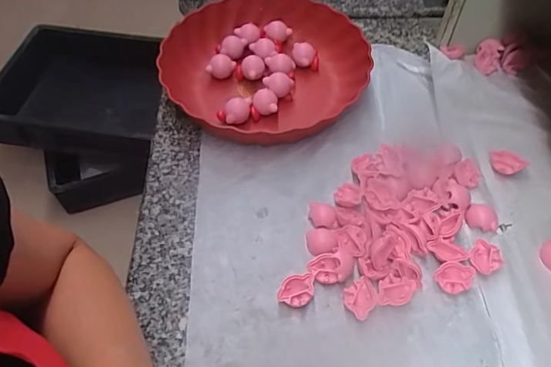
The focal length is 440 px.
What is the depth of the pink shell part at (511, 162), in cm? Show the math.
Edges: (489, 152), (526, 167)
Actual size ≈ 4.1 cm
Apparent size = √((526 - 489)² + (167 - 152)²) = 40 px
Depth = focal length · actual size / apparent size = 440 · 4.1 / 40 = 45.1 cm
